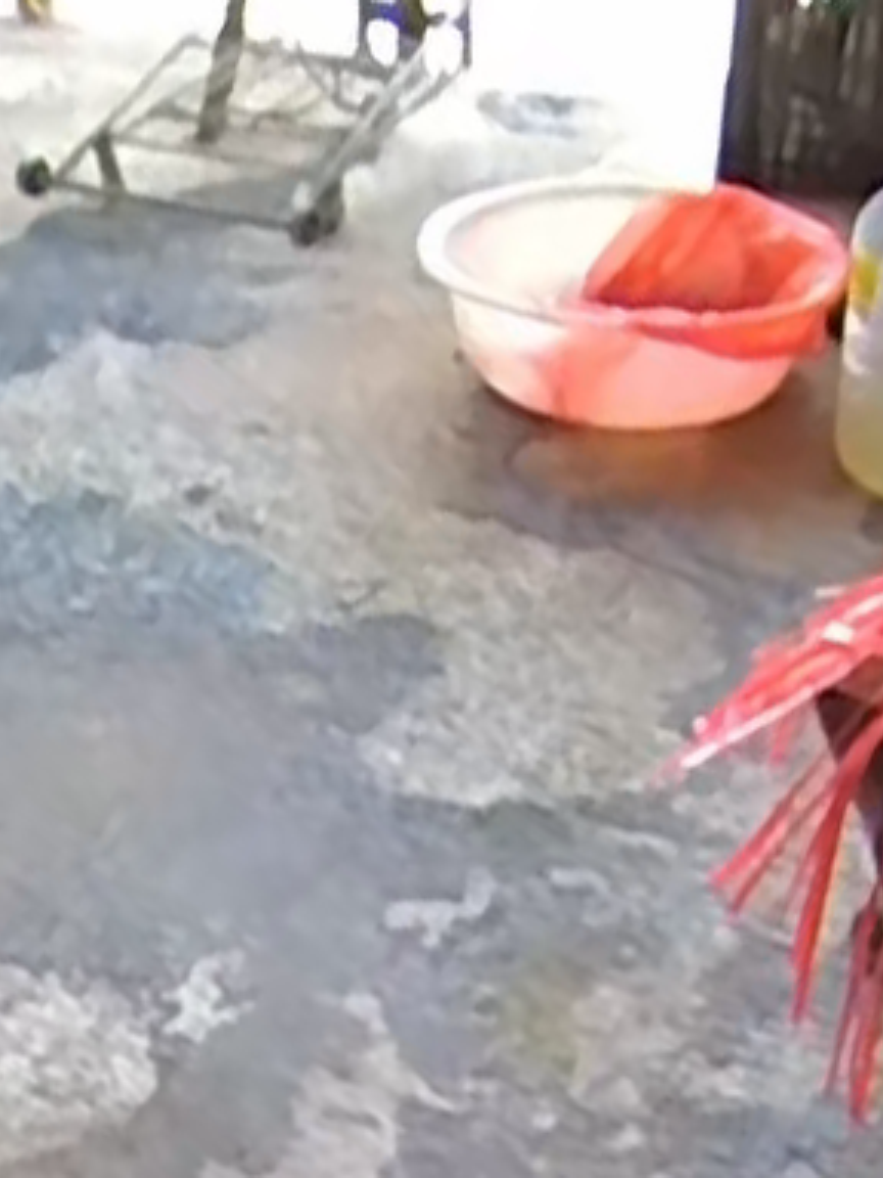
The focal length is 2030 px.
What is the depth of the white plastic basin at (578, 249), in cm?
172.8
